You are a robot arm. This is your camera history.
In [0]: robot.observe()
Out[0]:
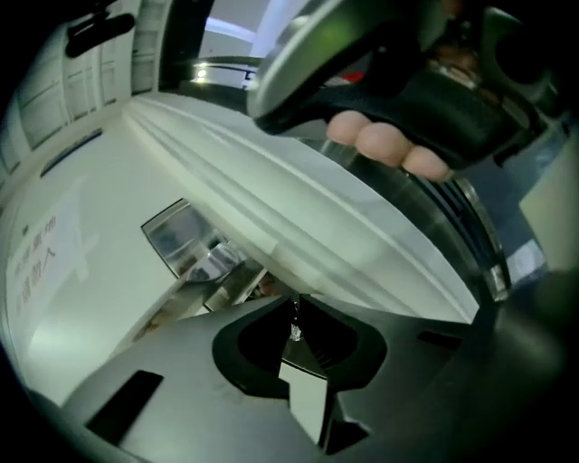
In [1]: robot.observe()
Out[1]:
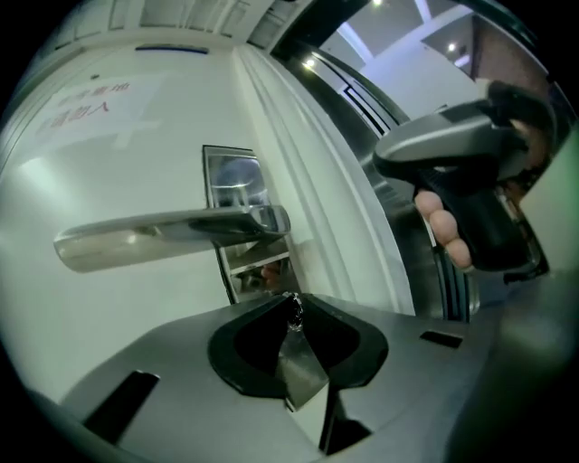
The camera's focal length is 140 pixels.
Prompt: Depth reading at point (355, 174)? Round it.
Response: 31 centimeters

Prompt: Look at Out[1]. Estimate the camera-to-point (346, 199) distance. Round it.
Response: 18 centimeters

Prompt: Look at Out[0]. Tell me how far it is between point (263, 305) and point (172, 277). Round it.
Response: 10 centimeters

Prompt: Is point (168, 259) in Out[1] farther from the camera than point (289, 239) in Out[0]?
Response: no

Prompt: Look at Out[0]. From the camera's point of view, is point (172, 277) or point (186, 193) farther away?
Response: point (186, 193)

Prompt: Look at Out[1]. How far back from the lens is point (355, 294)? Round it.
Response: 14 centimeters

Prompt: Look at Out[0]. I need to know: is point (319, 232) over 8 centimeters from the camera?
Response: yes

